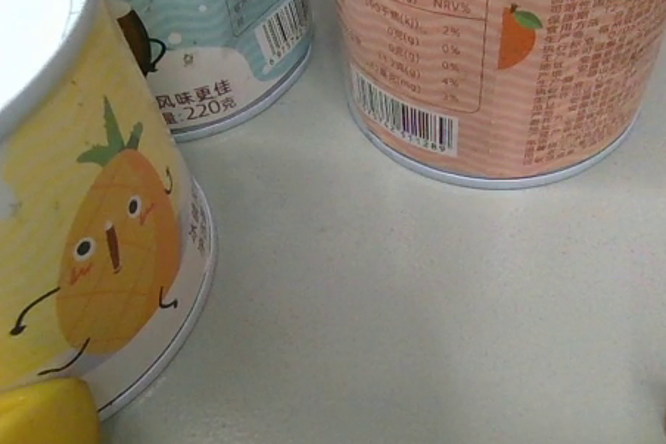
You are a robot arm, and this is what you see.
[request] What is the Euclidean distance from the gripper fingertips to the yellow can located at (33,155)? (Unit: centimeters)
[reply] About 6.3cm
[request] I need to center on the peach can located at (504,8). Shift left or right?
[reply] Right
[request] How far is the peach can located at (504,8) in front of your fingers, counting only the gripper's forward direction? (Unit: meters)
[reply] About 0.024m
